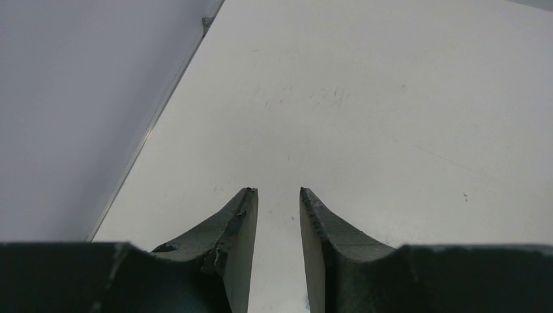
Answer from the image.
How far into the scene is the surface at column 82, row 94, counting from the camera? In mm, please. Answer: Roughly 415 mm from the viewpoint.
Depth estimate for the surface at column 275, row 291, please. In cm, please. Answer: The depth is 40.5 cm.
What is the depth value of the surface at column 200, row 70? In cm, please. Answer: Approximately 51.5 cm.
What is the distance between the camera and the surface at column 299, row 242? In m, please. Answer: That's 0.414 m.
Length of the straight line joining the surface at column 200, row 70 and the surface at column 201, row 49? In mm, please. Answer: About 41 mm.
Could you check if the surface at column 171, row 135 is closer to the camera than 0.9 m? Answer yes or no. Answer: yes
